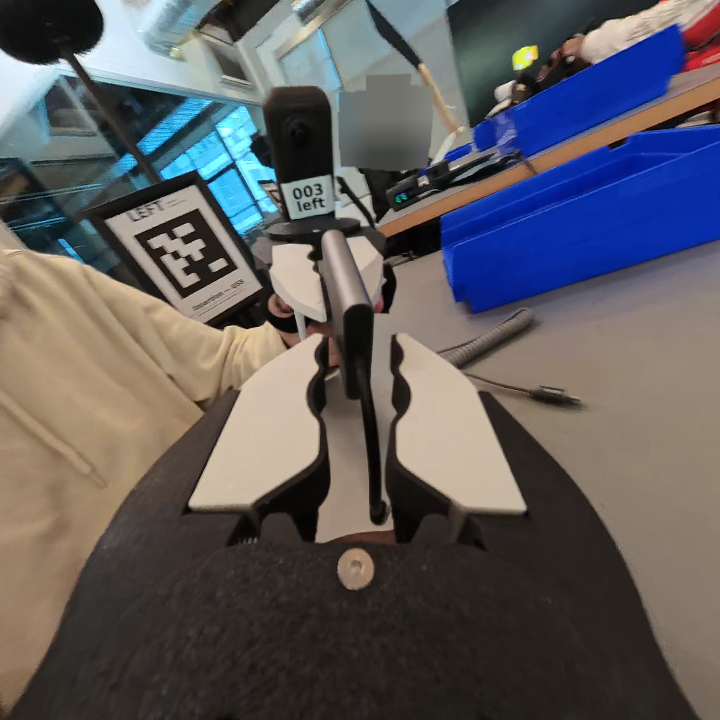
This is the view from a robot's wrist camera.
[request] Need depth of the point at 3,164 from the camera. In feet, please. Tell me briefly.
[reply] 9.3ft from the camera.
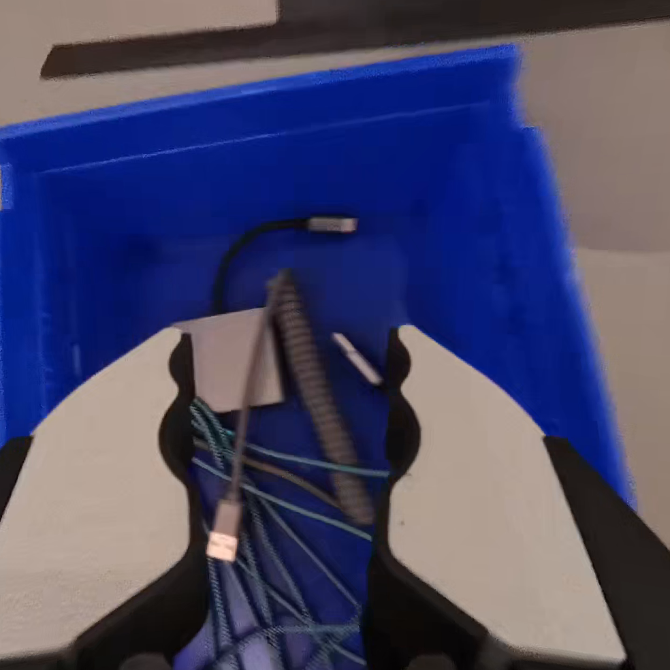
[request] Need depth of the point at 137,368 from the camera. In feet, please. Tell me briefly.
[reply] 0.3ft from the camera.
